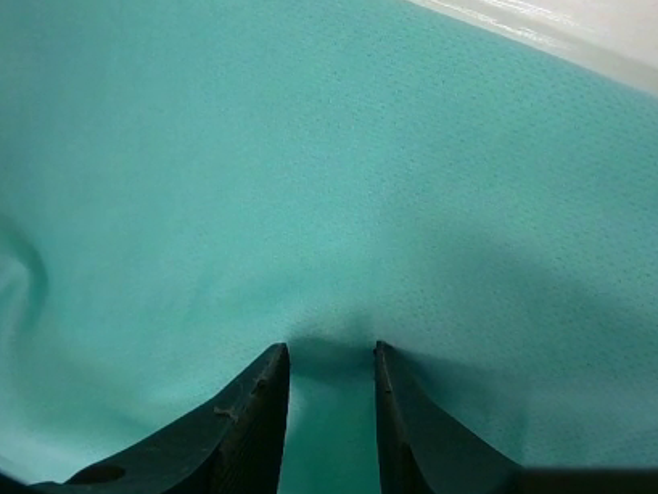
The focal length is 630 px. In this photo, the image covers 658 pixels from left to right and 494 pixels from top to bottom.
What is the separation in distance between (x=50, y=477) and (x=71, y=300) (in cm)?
5.7

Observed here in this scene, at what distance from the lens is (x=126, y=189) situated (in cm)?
16.5

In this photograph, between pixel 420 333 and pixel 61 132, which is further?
pixel 61 132

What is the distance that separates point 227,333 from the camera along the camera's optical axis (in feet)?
0.53

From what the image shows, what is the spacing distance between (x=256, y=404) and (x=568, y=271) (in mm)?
69

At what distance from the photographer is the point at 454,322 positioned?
5.51 inches

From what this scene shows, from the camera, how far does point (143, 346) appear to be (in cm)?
17.1

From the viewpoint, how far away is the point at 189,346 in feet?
0.54

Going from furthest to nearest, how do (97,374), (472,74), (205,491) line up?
(97,374)
(472,74)
(205,491)

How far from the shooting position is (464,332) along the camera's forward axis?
0.14m

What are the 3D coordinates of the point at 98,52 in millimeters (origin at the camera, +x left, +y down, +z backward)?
(58, -49, -163)

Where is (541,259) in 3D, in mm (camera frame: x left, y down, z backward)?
(-45, 3, -131)

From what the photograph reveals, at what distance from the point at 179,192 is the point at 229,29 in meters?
0.04

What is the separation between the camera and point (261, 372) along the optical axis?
0.12m

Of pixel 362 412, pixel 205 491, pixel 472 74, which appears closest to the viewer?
pixel 205 491

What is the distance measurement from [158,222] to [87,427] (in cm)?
6.4

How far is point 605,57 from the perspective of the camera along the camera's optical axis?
123 mm

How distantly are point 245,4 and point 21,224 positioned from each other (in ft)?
0.29

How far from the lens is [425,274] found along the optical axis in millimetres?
140

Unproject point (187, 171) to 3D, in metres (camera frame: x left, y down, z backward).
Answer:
(0.035, -0.018, -0.158)

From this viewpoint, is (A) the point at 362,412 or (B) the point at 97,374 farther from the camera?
(B) the point at 97,374

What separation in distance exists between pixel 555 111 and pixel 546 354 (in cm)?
5.1

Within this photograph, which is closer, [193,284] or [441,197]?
[441,197]
